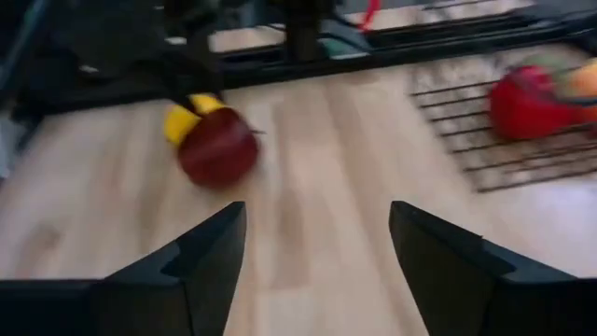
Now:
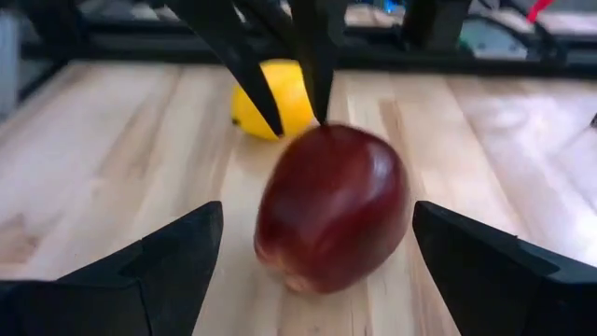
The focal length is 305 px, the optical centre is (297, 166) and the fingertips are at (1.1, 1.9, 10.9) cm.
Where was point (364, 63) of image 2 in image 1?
[261, 78]
